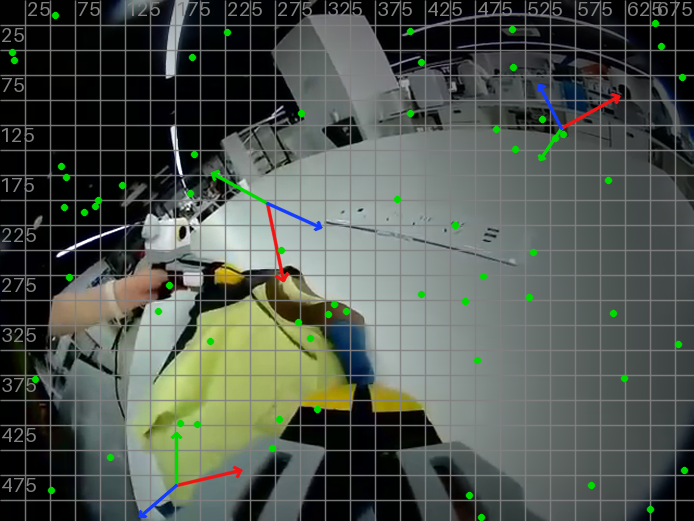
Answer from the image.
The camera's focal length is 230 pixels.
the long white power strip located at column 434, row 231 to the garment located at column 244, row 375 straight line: 0.241 m
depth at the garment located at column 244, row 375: 0.178 m
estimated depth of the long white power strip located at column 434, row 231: 0.238 m
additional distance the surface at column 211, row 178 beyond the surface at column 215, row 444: 4.318 m
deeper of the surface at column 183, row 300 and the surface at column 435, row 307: the surface at column 183, row 300
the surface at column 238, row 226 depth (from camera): 0.627 m
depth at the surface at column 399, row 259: 0.228 m
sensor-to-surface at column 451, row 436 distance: 0.099 m
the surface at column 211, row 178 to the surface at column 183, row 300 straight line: 5.766 m
